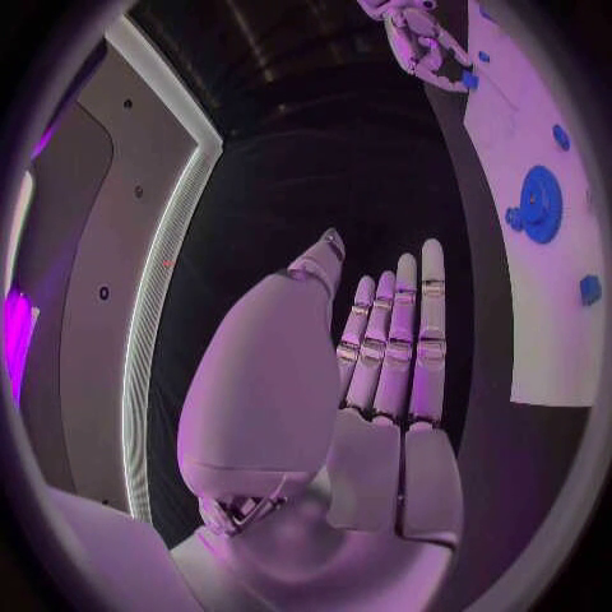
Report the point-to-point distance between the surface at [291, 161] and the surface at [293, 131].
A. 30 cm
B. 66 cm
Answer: A. 30 cm
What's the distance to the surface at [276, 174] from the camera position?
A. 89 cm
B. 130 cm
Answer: A. 89 cm
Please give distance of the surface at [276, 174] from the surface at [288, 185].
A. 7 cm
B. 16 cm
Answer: B. 16 cm
